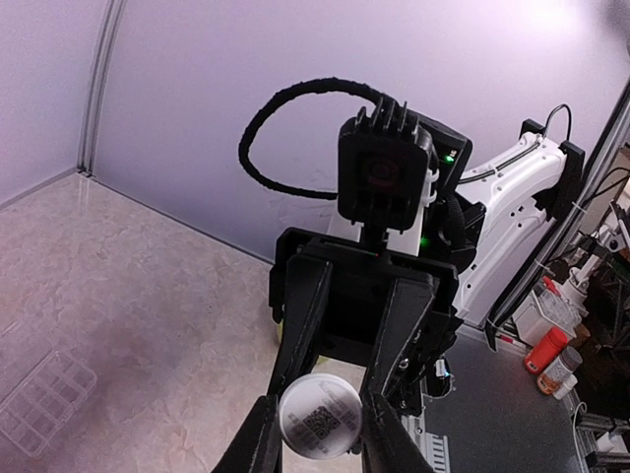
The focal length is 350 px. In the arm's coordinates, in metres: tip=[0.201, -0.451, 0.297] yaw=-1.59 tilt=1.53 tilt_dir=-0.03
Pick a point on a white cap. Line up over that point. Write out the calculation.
White cap: pixel (320, 406)
Where the gripper would land: (320, 409)
Gap right in the picture ≈ -0.004 m
Gap up in the picture ≈ -0.006 m
Picture right, in the arm's axes = (cos(yaw), sin(yaw)) = (cos(-1.59), sin(-1.59)) = (-0.019, -1.000)
Picture up, in the arm's axes = (-sin(yaw), cos(yaw)) = (1.000, -0.019)
Move = gap right * picture right + gap up * picture up = -0.004 * (-0.019, -1.000) + (-0.006) * (1.000, -0.019) = (-0.006, 0.004) m
Goal = tip + move = (0.201, -0.451) + (-0.006, 0.004) = (0.195, -0.447) m
Length of the move = sqrt((-0.006)^2 + 0.004^2) = 0.007 m
Lined up before moving (within 0.02 m)? 0.007 < 0.02, so yes
